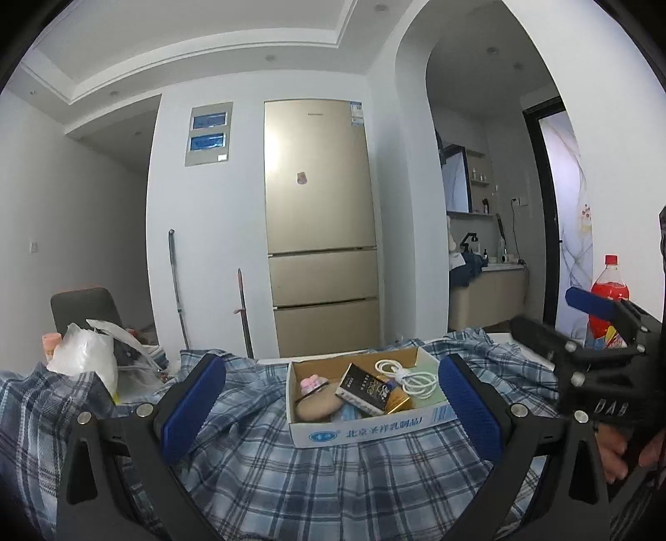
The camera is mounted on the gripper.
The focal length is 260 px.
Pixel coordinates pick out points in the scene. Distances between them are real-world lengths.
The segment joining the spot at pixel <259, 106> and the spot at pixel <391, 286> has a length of 5 ft.
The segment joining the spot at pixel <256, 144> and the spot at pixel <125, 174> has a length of 8 ft.
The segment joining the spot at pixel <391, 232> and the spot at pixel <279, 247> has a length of 3 ft.
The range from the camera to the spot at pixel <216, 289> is 5 ft.
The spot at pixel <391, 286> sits 6 ft from the camera.
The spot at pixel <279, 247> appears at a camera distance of 4 ft.
